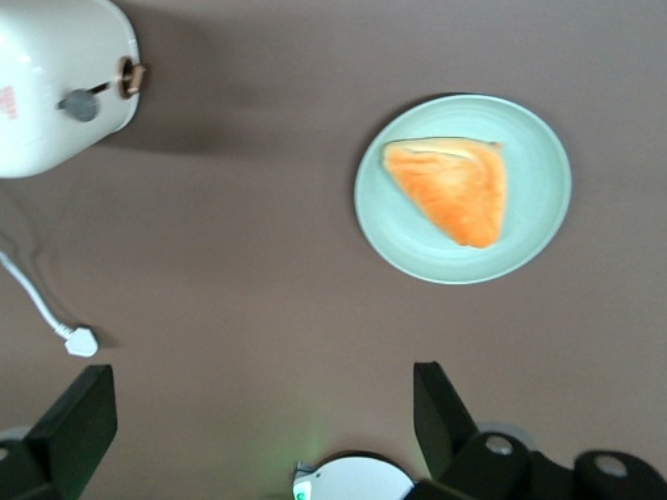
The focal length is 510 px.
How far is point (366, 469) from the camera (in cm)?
66.0
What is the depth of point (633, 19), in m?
0.43
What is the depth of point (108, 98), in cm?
43.3
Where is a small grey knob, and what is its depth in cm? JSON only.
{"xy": [78, 105], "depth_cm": 36.5}
